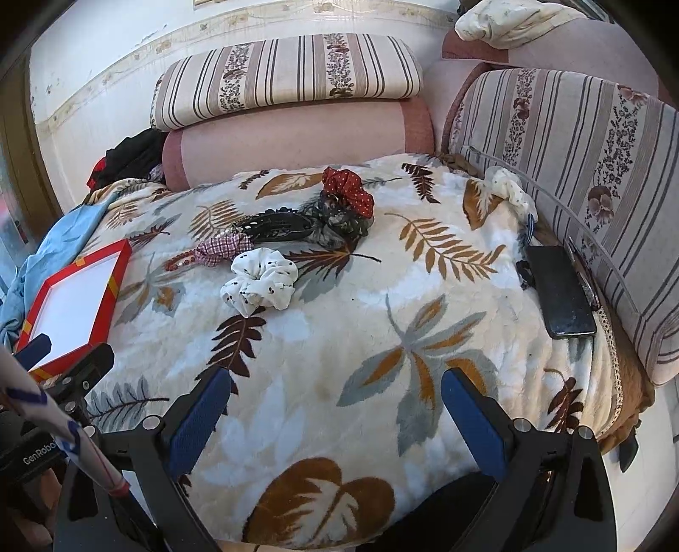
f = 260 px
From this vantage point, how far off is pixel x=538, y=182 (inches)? 13.2 in
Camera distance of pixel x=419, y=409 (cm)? 18.9 cm
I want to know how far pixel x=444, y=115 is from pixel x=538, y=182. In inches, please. 15.2 in
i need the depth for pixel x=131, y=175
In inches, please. 23.5 in
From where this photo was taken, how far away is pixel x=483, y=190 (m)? 0.403 m
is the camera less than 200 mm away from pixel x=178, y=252 no
